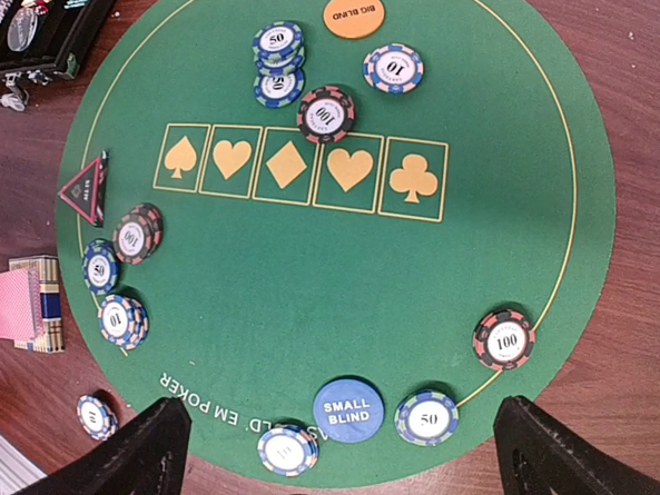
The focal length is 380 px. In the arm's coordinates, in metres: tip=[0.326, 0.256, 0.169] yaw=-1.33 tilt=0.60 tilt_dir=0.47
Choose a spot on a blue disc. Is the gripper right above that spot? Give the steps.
Blue disc: at (348, 411)
Where the gripper would land: (378, 344)
Offset right in the picture ≈ -0.021 m
Offset up in the picture ≈ -0.046 m
Picture right, in the arm's axes = (cos(yaw), sin(yaw)) = (cos(-1.33), sin(-1.33)) = (0.238, -0.971)
Picture up, in the arm's axes = (-sin(yaw), cos(yaw)) = (0.971, 0.238)
Move = offset right * picture right + offset up * picture up = -0.021 * (0.238, -0.971) + (-0.046) * (0.971, 0.238) = (-0.050, 0.009) m
Goal = tip + move = (0.326, 0.256) + (-0.050, 0.009) = (0.276, 0.265) m
Distance to move = sqrt((-0.050)^2 + 0.009^2) = 0.051 m
Lined up (within 0.02 m)? 0.051 >= 0.02, so no
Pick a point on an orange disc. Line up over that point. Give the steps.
Orange disc: at (354, 16)
Where the gripper would land: (378, 344)
Offset right in the picture ≈ -0.007 m
Offset up in the picture ≈ 0.250 m
Picture right, in the arm's axes = (cos(yaw), sin(yaw)) = (cos(-1.33), sin(-1.33)) = (0.238, -0.971)
Picture up, in the arm's axes = (-sin(yaw), cos(yaw)) = (0.971, 0.238)
Move = offset right * picture right + offset up * picture up = -0.007 * (0.238, -0.971) + 0.250 * (0.971, 0.238) = (0.241, 0.066) m
Goal = tip + move = (0.326, 0.256) + (0.241, 0.066) = (0.567, 0.322) m
Distance to move = sqrt(0.241^2 + 0.066^2) = 0.250 m
Already lined up (within 0.02 m)? 0.250 >= 0.02, so no
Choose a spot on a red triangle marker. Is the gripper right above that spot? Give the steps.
Red triangle marker: at (84, 194)
Where the gripper would land: (378, 344)
Offset right in the picture ≈ -0.250 m
Offset up in the picture ≈ 0.117 m
Picture right, in the arm's axes = (cos(yaw), sin(yaw)) = (cos(-1.33), sin(-1.33)) = (0.238, -0.971)
Picture up, in the arm's axes = (-sin(yaw), cos(yaw)) = (0.971, 0.238)
Move = offset right * picture right + offset up * picture up = -0.250 * (0.238, -0.971) + 0.117 * (0.971, 0.238) = (0.054, 0.271) m
Goal = tip + move = (0.326, 0.256) + (0.054, 0.271) = (0.380, 0.527) m
Distance to move = sqrt(0.054^2 + 0.271^2) = 0.276 m
Lined up (within 0.02 m)? 0.276 >= 0.02, so no
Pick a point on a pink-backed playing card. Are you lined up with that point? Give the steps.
Pink-backed playing card: at (12, 300)
Where the gripper would land: (378, 344)
Offset right in the picture ≈ -0.329 m
Offset up in the picture ≈ 0.017 m
Picture right, in the arm's axes = (cos(yaw), sin(yaw)) = (cos(-1.33), sin(-1.33)) = (0.238, -0.971)
Picture up, in the arm's axes = (-sin(yaw), cos(yaw)) = (0.971, 0.238)
Move = offset right * picture right + offset up * picture up = -0.329 * (0.238, -0.971) + 0.017 * (0.971, 0.238) = (-0.062, 0.324) m
Goal = tip + move = (0.326, 0.256) + (-0.062, 0.324) = (0.264, 0.580) m
Distance to move = sqrt((-0.062)^2 + 0.324^2) = 0.330 m
Lined up (within 0.02 m)? 0.330 >= 0.02, so no
